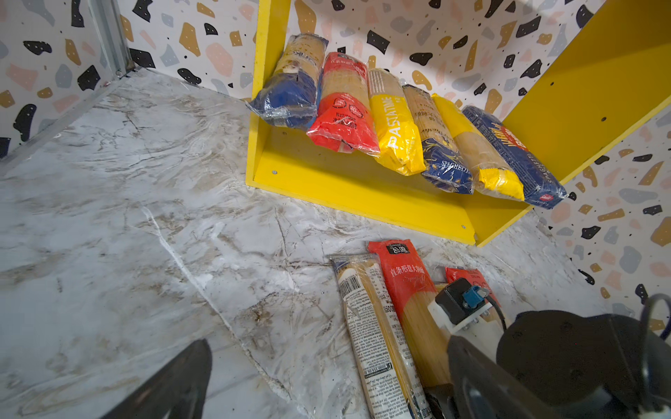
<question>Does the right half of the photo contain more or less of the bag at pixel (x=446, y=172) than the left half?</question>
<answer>more</answer>
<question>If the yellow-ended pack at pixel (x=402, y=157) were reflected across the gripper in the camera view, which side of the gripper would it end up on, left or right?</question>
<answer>left</answer>
